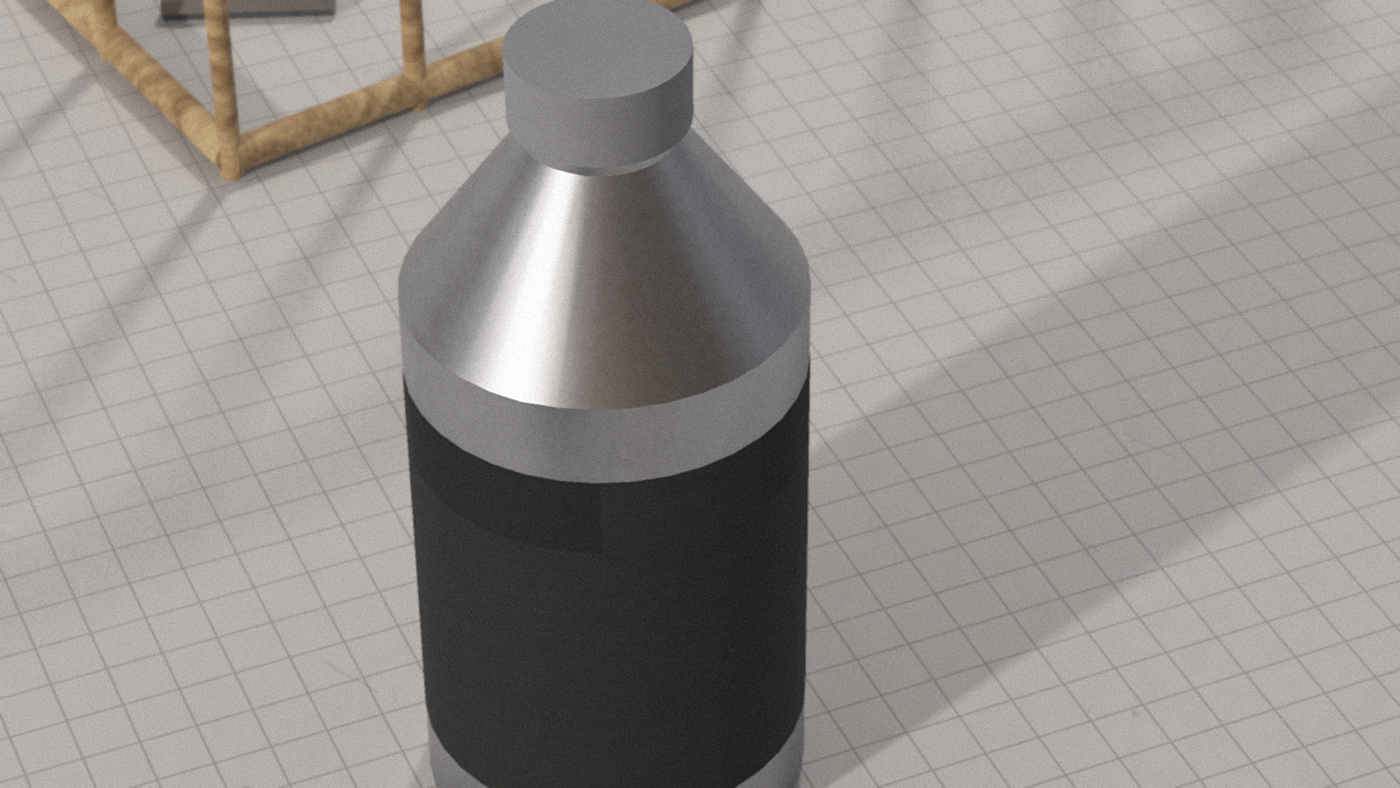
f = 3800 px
distance the surface at (704, 61) and the bottle seen at (608, 434)
Roughly is fine. Reply in plain English.
About 277 mm.
Could you check if the bottle seen at (608, 434) is closer to the camera than 300 mm?
Nope.
Where along the depth axis is the surface at (509, 677), counting from the camera? Roughly is fine. Reply in plain English.
641 mm.
How far does the surface at (615, 523) lie from the point of view of this shot? Roughly is fine. Reply in plain English.
614 mm.
How much farther off is the surface at (417, 74) than the surface at (465, 544)? Roughly is fine. Reply in plain English.
Around 217 mm deeper.
If you measured from the camera, would the surface at (512, 575) or the surface at (704, 61) be closer? Reply in plain English.
The surface at (512, 575), it seems.
